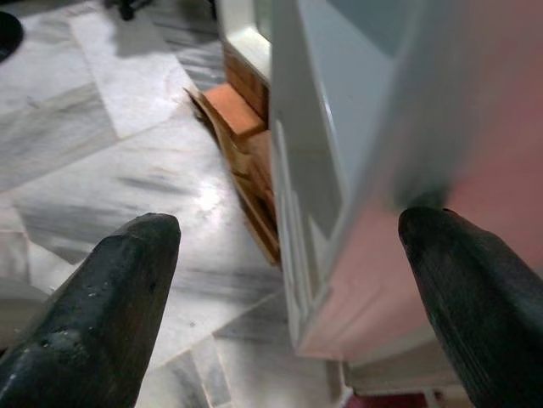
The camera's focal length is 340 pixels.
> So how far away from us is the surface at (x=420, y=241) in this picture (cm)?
8.6
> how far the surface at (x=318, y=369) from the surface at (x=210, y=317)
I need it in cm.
25.0
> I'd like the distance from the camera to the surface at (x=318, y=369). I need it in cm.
68.7
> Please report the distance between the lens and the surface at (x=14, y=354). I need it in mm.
51
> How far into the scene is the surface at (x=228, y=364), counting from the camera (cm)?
69.6
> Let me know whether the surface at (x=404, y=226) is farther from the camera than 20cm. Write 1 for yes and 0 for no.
0
